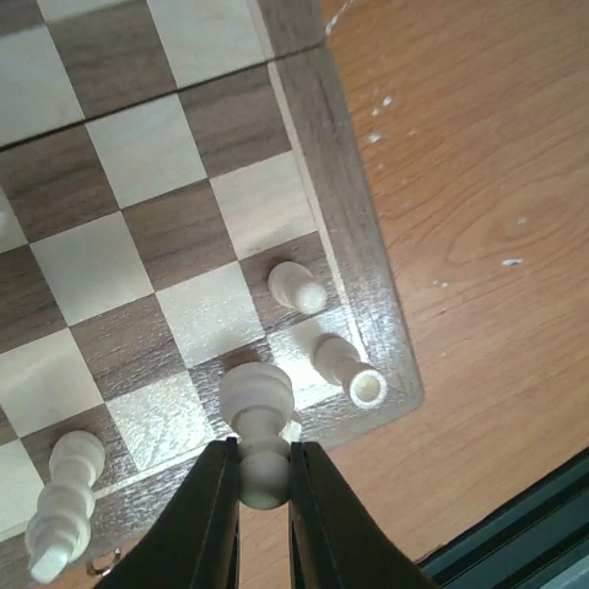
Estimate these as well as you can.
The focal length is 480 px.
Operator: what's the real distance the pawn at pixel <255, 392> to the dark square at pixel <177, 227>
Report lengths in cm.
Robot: around 7.7 cm
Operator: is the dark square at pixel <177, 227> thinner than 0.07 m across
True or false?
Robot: true
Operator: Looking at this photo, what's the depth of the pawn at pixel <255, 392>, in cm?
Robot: around 10.3 cm
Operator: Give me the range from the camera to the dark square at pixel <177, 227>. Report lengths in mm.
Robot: around 161 mm
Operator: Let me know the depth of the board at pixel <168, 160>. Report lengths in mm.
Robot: around 156 mm
